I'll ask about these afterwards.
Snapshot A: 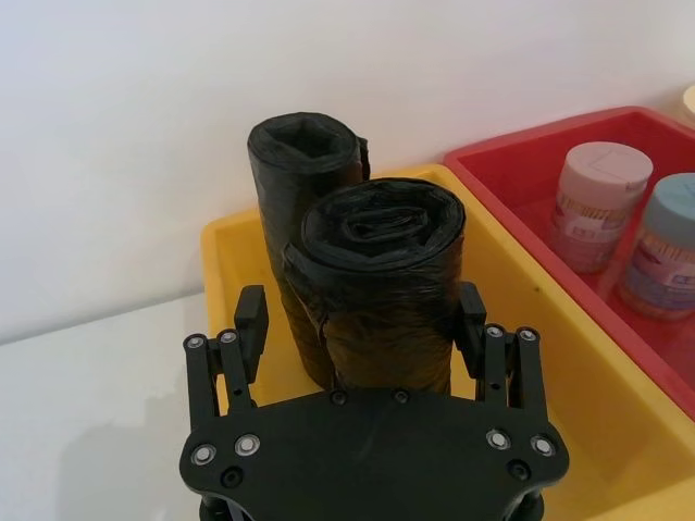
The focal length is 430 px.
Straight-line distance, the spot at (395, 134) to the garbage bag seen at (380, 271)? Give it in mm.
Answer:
200
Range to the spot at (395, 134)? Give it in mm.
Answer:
303
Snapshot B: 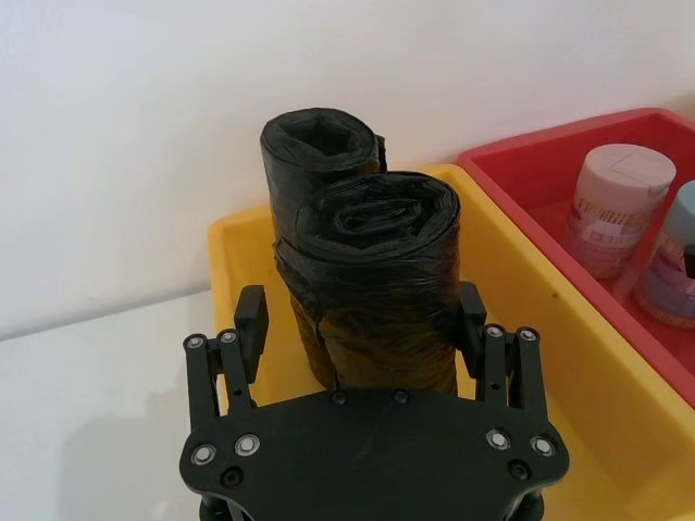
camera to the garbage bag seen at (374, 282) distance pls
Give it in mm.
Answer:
131
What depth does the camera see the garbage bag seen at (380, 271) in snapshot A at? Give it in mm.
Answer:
128
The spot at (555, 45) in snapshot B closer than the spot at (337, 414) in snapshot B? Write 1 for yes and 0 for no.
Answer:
0
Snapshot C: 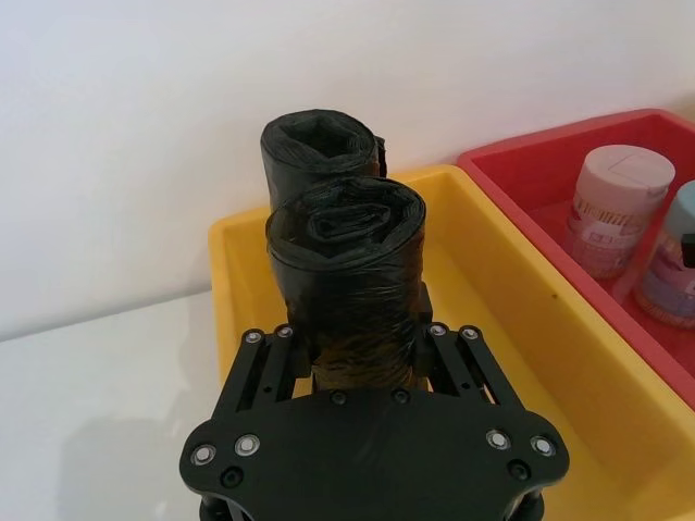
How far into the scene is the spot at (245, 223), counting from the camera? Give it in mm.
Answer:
291
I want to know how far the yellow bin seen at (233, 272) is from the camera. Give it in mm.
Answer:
272
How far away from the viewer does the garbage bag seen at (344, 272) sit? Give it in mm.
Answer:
127
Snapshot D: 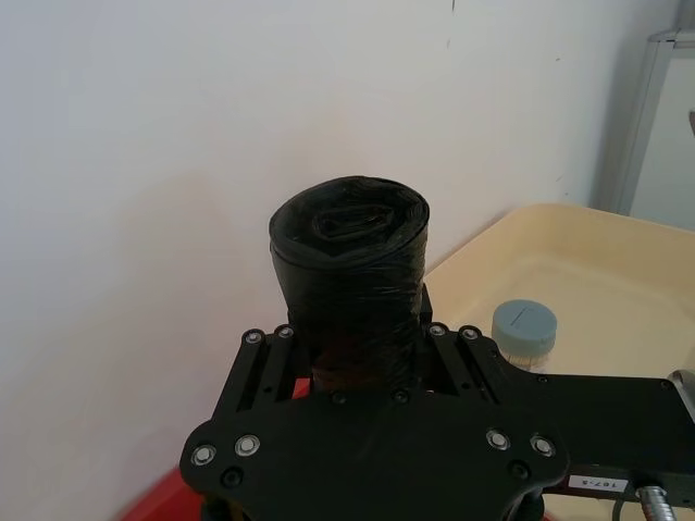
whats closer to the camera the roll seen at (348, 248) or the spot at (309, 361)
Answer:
roll seen at (348, 248)
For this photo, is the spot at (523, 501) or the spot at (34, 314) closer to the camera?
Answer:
spot at (523, 501)
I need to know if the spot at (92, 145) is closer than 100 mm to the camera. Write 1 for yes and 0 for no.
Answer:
0
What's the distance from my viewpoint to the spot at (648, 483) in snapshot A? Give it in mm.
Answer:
182
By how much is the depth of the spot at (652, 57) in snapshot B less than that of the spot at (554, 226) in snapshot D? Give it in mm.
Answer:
202
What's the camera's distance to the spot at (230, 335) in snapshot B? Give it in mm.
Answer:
150
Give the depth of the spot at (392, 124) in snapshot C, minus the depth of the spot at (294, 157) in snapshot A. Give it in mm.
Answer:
126
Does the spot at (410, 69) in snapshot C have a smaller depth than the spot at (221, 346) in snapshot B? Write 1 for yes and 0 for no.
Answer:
0
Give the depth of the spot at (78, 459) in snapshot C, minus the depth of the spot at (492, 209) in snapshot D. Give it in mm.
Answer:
-244
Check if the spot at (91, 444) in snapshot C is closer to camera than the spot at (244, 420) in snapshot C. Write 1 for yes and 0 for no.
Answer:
0
